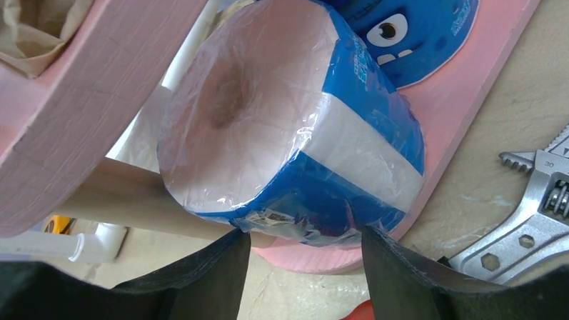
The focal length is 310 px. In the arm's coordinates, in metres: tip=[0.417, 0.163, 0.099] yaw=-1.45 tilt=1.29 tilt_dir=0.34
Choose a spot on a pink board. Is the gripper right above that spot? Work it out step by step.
Pink board: pixel (446, 98)
Where the gripper would land: (303, 228)
Error right in the picture ≈ 0.067 m
Error up in the picture ≈ 0.080 m
Picture right, in the arm's axes = (cos(yaw), sin(yaw)) = (cos(-1.45), sin(-1.45)) = (0.121, -0.993)
Picture up, in the arm's axes = (-sin(yaw), cos(yaw)) = (0.993, 0.121)
Move = error right × picture right + error up × picture up = 0.067 × (0.121, -0.993) + 0.080 × (0.993, 0.121) = (0.088, -0.057) m
Target = tip + move = (0.417, 0.163) + (0.088, -0.057) = (0.505, 0.106) m
Length of the move = √(0.088² + (-0.057)²) = 0.105 m
Lined up (within 0.02 m)? 0.105 ≥ 0.02, so no
